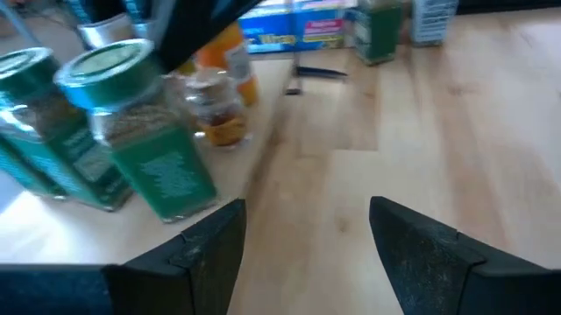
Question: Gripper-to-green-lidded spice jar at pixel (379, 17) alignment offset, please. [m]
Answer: right by 0.106, then up by 0.102

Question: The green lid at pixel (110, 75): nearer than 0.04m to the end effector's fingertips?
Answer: Nope.

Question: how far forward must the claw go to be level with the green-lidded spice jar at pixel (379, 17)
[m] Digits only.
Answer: 0.283

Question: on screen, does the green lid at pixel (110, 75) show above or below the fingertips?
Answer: Above.

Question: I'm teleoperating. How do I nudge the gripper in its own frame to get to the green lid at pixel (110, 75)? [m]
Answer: left by 0.085, then up by 0.048, then forward by 0.030

